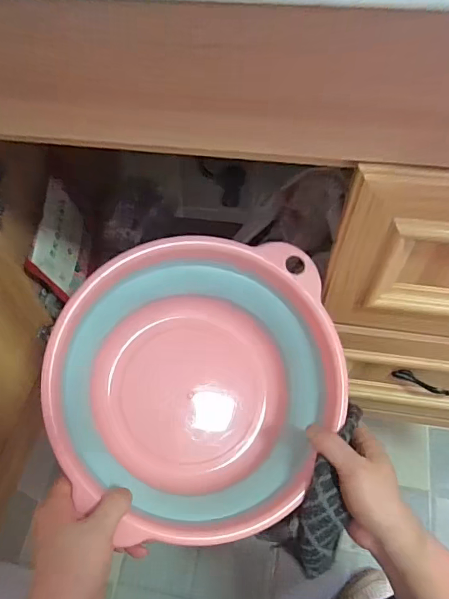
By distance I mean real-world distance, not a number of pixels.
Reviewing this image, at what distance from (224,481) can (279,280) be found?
8.85 inches

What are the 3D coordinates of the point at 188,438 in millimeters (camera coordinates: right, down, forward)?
(-41, 158, 461)

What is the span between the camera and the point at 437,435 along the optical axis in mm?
1021

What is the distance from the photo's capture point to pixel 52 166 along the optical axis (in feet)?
2.266

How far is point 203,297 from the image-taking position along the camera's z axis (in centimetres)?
46.6

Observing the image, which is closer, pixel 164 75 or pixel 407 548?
pixel 407 548

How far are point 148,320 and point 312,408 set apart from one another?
0.191 m

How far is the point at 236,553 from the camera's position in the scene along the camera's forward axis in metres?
0.761

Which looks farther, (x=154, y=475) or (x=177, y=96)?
(x=177, y=96)

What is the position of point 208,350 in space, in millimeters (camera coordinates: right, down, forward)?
(-19, 61, 474)

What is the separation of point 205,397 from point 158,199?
42.6cm

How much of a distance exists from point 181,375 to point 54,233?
0.289 metres

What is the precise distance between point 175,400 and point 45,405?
156 mm

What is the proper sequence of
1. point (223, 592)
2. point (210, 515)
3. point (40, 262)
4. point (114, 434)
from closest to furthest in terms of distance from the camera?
1. point (210, 515)
2. point (114, 434)
3. point (40, 262)
4. point (223, 592)

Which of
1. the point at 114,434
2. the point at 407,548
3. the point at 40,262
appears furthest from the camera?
the point at 40,262

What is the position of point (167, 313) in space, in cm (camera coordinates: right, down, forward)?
(-6.2, 2.1, 46.0)

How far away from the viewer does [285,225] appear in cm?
61.9

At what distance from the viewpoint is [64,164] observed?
2.295 feet

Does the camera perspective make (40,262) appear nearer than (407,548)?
No

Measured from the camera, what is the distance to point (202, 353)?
0.473 m

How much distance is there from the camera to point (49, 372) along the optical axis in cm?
35.3

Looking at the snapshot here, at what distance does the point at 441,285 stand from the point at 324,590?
633 mm

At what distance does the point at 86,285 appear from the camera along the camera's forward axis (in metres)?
0.386
